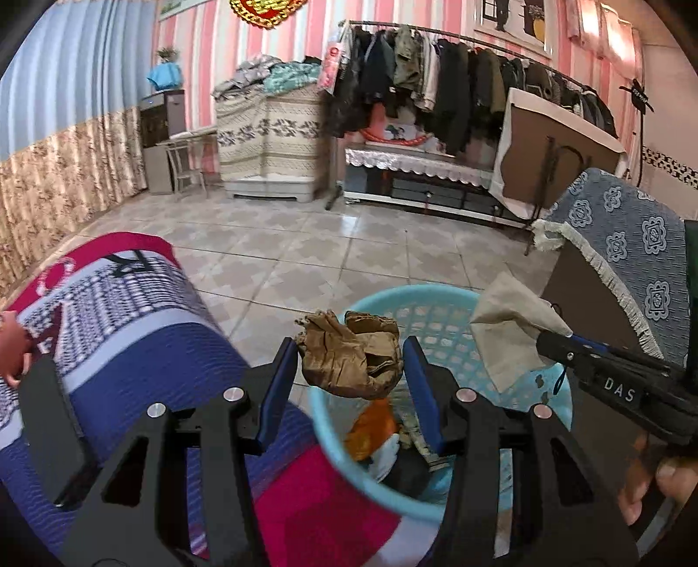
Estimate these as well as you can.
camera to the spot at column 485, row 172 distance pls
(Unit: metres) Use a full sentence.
The spot at column 485, row 172 sits 1.59 meters from the camera.
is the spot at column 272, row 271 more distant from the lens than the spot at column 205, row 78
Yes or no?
no
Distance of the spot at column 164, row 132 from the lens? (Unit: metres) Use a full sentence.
The depth of the spot at column 164, row 132 is 1.80 meters.
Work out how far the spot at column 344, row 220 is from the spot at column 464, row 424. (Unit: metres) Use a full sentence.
The direct distance between the spot at column 344, row 220 and the spot at column 464, row 424 works out to 1.65 meters.
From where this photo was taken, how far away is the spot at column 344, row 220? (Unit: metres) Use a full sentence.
The depth of the spot at column 344, row 220 is 1.67 meters.
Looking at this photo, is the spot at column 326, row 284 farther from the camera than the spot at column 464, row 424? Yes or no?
yes
